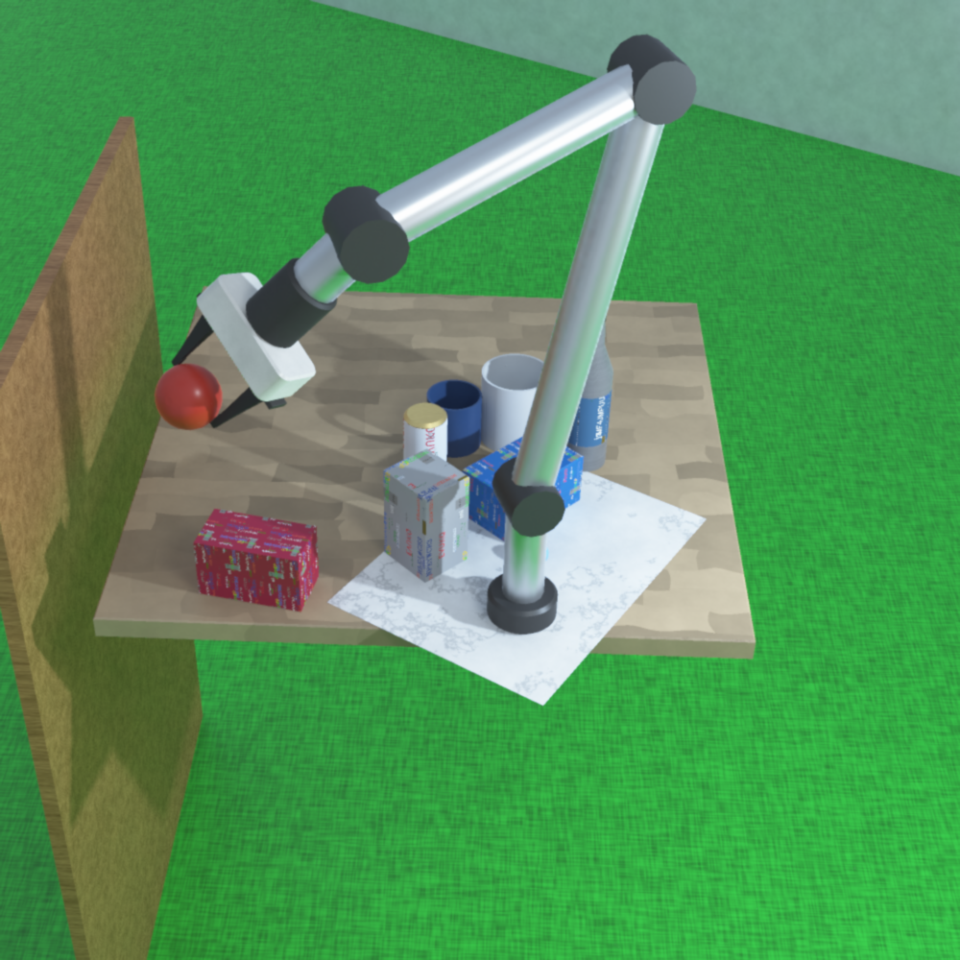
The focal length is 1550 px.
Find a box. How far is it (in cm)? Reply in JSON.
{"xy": [256, 560], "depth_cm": 175.2}
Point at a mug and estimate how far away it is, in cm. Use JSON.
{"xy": [460, 415], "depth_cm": 199.4}
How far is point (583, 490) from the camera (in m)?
1.98
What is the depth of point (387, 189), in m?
4.74
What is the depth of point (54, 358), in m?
1.86
